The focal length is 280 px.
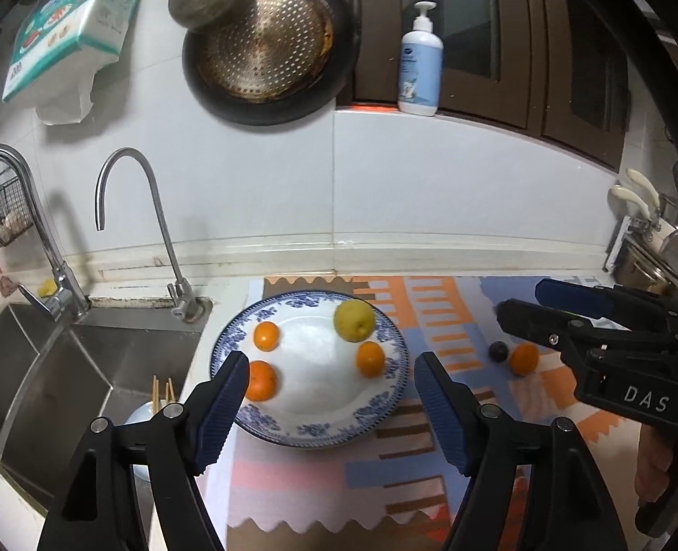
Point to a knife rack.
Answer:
[645,229]

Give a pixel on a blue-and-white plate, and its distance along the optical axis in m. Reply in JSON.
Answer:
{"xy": [381, 411], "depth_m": 0.240}

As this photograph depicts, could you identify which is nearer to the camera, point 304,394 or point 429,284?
point 304,394

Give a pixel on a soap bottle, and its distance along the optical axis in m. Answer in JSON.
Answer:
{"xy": [420, 64], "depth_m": 0.294}

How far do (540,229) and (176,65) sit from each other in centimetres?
68.0

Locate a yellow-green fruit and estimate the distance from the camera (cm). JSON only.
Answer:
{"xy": [354, 320], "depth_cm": 30.7}

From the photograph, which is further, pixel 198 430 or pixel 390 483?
pixel 390 483

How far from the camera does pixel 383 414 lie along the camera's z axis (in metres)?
0.236

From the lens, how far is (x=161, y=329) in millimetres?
354

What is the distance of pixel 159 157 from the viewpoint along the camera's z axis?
1.085ft

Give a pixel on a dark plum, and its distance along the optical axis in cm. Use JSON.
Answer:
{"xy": [499, 350], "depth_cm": 29.0}

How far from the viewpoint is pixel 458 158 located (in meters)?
0.372

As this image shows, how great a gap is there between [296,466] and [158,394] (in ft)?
0.614

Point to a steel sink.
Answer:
(84, 374)

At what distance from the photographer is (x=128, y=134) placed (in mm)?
297

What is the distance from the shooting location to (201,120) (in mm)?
311

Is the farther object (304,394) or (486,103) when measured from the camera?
(486,103)

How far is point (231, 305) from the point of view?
1.258 ft

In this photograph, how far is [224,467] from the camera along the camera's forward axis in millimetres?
193

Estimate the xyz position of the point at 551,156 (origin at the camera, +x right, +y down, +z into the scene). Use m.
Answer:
(0.381, -0.216, 0.360)

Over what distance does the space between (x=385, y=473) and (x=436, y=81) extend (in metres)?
0.474

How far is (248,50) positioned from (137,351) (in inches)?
16.56

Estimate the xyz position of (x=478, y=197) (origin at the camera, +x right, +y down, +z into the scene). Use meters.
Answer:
(0.230, -0.130, 0.409)
